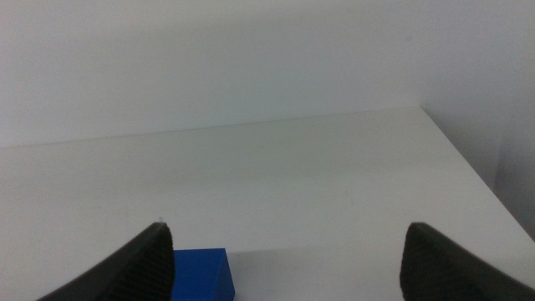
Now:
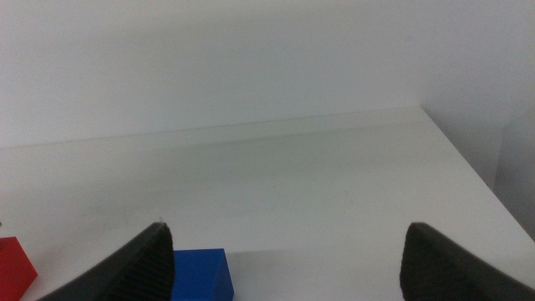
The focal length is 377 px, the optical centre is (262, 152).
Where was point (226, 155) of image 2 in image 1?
[227, 155]
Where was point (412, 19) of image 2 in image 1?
[412, 19]
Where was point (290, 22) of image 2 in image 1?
[290, 22]
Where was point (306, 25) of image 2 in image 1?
[306, 25]
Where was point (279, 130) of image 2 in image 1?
[279, 130]
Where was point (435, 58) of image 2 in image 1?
[435, 58]
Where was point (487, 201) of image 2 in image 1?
[488, 200]
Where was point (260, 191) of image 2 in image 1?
[260, 191]
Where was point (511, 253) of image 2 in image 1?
[512, 253]
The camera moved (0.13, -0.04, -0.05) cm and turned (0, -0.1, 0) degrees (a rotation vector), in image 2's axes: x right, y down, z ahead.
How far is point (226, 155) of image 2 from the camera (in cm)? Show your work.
Match in image 1: (227, 155)
Lens distortion: small
Corrected for the turn = (227, 155) rotated by (0, 0.1, 0) degrees = (228, 155)
Shift in x = 228 − 226 = 2 px, too small to triangulate
Depth by eye ≈ 56.3 cm
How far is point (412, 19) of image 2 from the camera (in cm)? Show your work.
Match in image 1: (412, 19)
Lens distortion: small
Corrected for the turn = (412, 19) rotated by (0, 0.1, 0) degrees = (413, 19)
Shift in x = 413 − 412 = 1 px, too small to triangulate
Depth by eye ≈ 56.4 cm
